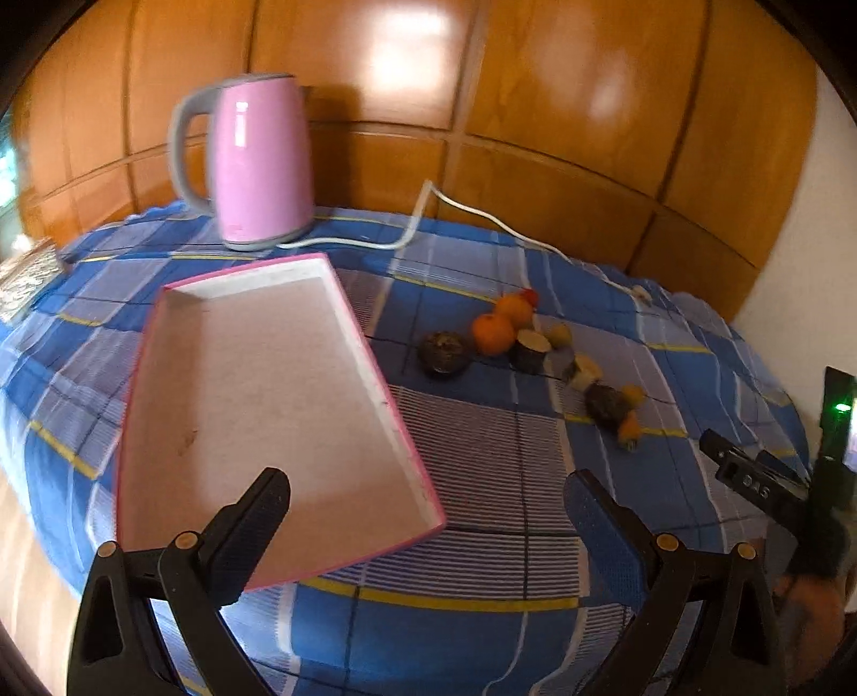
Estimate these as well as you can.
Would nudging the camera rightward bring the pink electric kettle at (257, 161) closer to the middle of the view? No
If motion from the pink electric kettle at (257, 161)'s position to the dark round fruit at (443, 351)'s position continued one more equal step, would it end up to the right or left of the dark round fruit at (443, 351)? Right
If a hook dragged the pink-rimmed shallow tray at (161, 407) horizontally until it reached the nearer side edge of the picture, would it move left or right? Left
